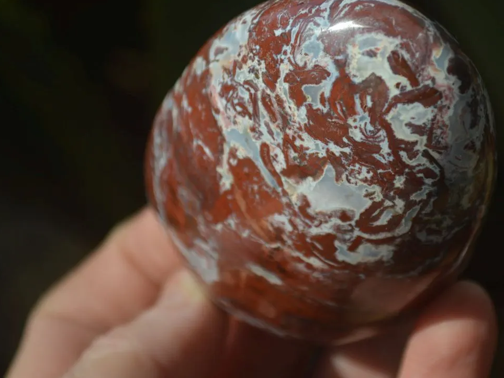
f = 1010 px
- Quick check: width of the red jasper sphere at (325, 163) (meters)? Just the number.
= 0.060
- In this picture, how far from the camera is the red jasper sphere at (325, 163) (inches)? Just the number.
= 6.7
